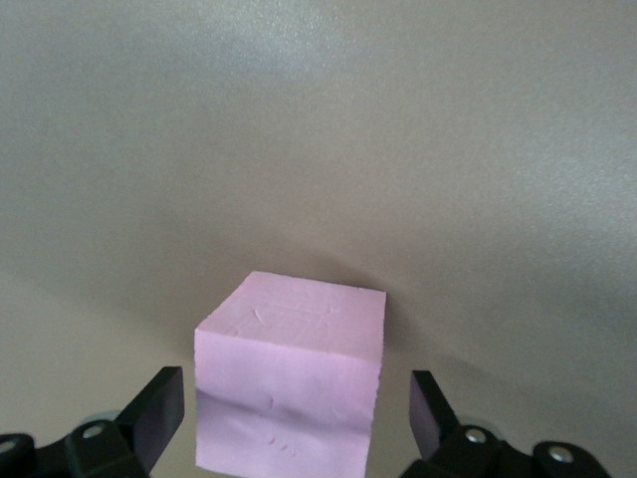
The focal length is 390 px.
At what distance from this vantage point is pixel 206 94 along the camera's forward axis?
0.164 meters

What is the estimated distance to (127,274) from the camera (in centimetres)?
19.5

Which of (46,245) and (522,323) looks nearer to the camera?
(522,323)

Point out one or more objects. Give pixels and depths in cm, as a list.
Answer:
- pale pink block [292,383]: 12.7 cm

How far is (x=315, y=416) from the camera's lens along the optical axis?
0.129 metres

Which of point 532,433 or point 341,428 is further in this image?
point 532,433

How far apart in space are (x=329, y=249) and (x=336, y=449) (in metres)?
0.080

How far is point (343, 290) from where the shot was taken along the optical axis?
0.172m

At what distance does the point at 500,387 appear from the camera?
0.586 feet

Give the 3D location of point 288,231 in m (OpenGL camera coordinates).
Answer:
(-0.015, 0.005, -0.175)

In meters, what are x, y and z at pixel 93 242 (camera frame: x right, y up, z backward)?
(-0.115, 0.000, -0.193)

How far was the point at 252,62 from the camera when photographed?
6.21 inches

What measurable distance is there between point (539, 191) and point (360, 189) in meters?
0.071

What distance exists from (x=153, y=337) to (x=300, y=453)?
10.9 centimetres

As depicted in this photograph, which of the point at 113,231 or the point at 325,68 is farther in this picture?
the point at 113,231

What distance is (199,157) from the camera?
0.565 ft

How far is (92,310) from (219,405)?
0.114 meters

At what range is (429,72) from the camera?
14.8cm
